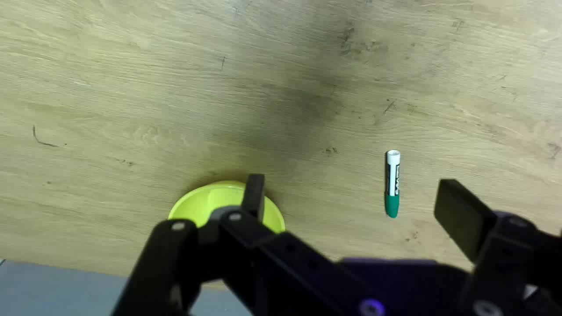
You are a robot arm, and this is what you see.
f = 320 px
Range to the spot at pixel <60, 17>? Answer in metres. Around 0.382 metres.
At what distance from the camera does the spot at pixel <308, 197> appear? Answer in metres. Looks like 0.533 metres.
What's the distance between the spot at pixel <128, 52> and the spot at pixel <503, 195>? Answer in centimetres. It comes to 62.6 centimetres.
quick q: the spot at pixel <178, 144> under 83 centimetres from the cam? Yes
